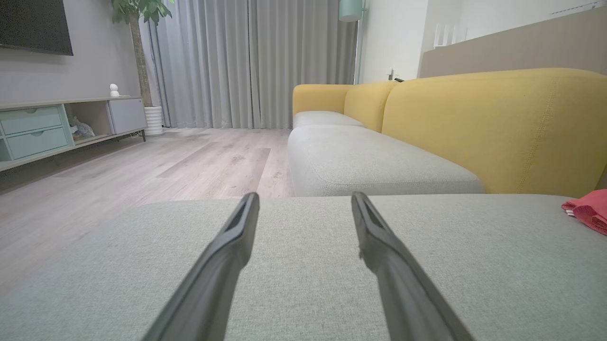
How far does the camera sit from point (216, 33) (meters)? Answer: 3.215m
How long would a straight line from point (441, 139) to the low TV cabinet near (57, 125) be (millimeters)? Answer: 2432mm
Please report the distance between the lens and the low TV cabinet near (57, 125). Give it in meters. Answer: 1.556m
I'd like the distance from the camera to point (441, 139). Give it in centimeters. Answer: 100.2cm
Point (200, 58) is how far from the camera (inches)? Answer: 130.4in
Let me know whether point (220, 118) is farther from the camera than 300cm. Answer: yes
